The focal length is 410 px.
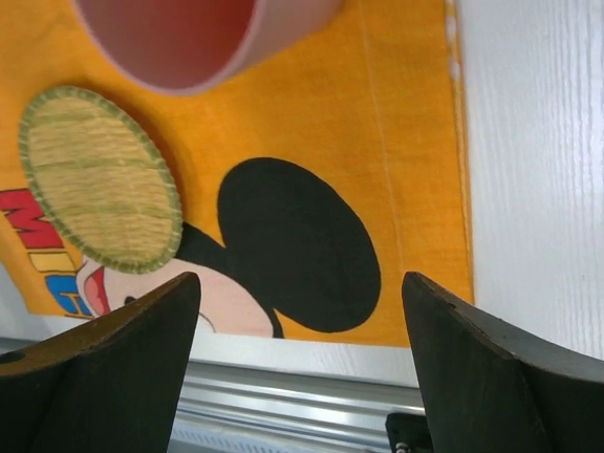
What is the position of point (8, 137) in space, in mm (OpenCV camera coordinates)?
(-293, -89, 411)

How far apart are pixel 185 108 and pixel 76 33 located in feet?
0.348

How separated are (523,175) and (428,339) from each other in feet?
0.565

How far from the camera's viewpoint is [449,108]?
24.0 centimetres

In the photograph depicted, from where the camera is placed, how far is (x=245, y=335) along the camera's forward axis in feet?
1.363

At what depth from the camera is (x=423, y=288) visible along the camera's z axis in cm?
12.4

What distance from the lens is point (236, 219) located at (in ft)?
1.138

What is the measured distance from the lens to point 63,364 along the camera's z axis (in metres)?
0.069

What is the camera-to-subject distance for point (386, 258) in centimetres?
30.8

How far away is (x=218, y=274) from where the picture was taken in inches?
15.25

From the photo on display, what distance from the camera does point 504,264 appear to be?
27.6 centimetres

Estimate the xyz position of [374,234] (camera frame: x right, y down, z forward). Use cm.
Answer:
(5.4, 0.6, 30.1)

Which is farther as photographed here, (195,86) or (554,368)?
(195,86)

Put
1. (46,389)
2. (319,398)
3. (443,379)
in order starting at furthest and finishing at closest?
(319,398) > (443,379) > (46,389)

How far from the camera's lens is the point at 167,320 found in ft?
0.373

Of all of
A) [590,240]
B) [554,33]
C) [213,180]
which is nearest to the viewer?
[554,33]

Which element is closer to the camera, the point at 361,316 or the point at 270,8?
the point at 270,8

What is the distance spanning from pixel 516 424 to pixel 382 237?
0.233m

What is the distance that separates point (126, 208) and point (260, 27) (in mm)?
294

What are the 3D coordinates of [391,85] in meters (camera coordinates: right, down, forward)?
(0.055, -0.086, 0.247)

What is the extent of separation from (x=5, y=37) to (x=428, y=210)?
0.377 m

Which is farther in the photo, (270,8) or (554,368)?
(270,8)

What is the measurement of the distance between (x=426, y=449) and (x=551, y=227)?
0.251m
